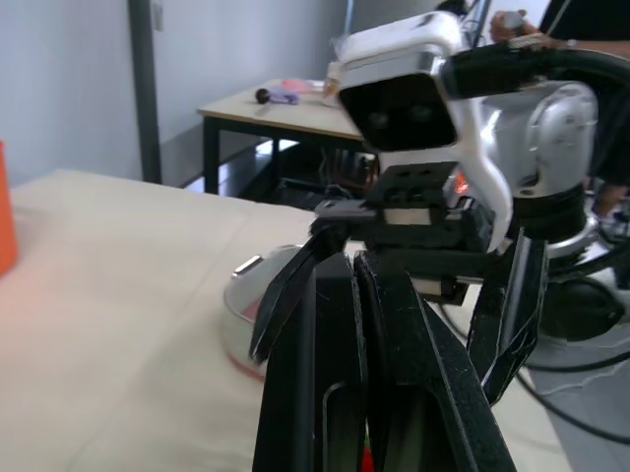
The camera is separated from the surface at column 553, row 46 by 12.9 cm.
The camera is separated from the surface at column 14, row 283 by 44.0 cm.
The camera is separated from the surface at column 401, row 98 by 14.6 cm.
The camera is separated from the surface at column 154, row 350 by 37.9 cm.
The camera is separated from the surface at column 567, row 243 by 27.0 cm.
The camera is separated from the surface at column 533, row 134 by 22.1 cm.
